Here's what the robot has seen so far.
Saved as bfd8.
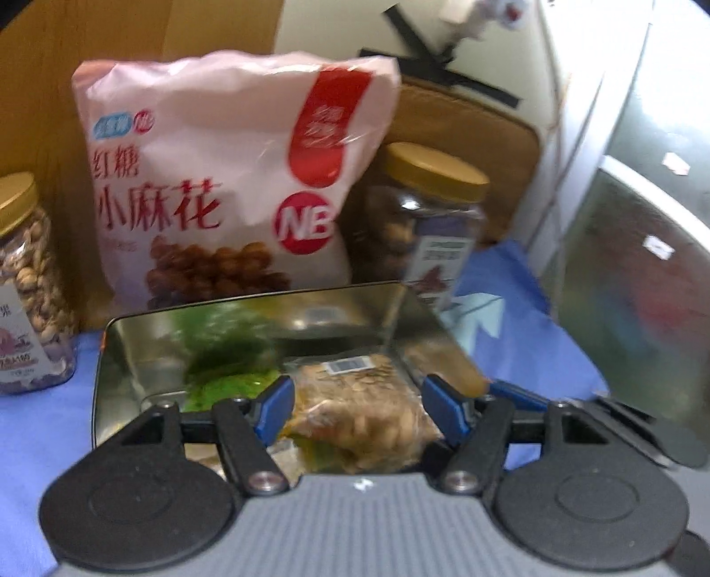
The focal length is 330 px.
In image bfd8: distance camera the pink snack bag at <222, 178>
approximately 7.2 inches
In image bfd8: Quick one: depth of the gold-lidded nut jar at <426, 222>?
approximately 9.8 inches
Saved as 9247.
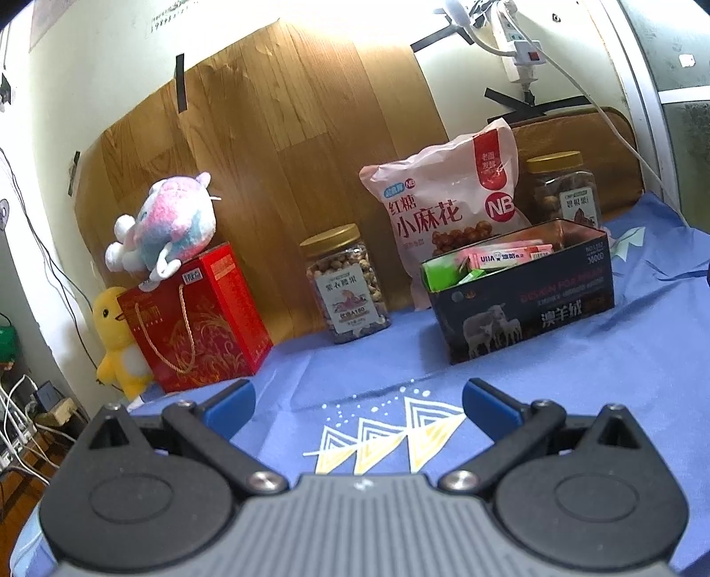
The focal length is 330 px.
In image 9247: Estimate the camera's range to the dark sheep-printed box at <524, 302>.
approximately 11.7 inches
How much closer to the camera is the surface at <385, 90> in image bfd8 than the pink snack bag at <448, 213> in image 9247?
8.9 inches
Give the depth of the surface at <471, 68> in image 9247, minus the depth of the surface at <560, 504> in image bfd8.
14.9 inches
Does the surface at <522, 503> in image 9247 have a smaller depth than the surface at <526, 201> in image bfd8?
yes
